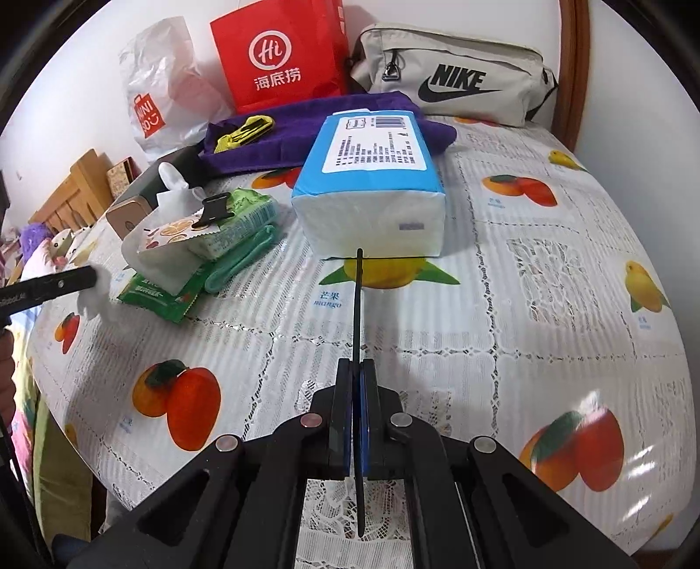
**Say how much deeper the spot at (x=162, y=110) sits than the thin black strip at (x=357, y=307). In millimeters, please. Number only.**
182

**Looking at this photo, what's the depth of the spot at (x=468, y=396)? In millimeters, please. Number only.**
120

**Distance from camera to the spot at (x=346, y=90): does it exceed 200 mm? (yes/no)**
yes

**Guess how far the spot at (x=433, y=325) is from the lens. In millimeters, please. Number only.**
146

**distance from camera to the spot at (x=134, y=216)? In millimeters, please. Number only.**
206

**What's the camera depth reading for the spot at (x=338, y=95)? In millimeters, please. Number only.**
387

